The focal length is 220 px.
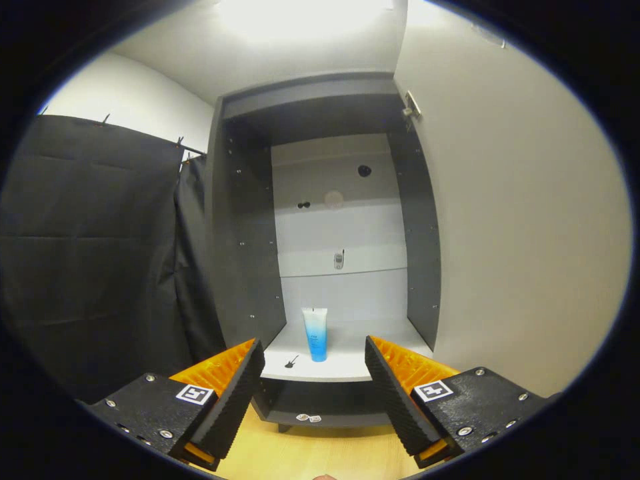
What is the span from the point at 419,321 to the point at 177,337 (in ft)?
3.37

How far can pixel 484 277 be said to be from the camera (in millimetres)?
173

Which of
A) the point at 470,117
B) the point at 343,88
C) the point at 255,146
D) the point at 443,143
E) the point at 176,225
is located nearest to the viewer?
the point at 470,117

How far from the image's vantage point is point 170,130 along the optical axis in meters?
1.27

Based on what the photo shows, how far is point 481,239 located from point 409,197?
303 millimetres

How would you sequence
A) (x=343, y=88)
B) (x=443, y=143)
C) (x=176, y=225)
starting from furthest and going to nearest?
(x=176, y=225), (x=343, y=88), (x=443, y=143)

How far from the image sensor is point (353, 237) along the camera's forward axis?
56.1cm

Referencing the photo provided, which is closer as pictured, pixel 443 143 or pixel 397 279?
pixel 443 143

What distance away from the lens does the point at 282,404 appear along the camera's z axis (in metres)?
0.38

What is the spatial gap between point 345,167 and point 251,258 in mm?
382

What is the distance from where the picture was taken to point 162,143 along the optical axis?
0.98 meters

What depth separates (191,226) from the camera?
3.170ft

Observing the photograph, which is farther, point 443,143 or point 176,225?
point 176,225

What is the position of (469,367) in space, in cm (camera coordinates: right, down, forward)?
(17.6, 16.8, 16.6)

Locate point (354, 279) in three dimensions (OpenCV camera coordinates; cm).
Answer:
(8.8, 11.4, 54.8)

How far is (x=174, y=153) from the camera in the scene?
109.0 centimetres

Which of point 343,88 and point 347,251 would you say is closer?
point 343,88

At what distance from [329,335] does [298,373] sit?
0.17 m

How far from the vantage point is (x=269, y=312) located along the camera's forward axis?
1.523 ft

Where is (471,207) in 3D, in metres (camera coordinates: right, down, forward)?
(0.163, -0.043, 0.192)

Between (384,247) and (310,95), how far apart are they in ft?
1.45

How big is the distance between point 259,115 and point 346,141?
29.5cm

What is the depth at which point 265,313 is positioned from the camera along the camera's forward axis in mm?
441
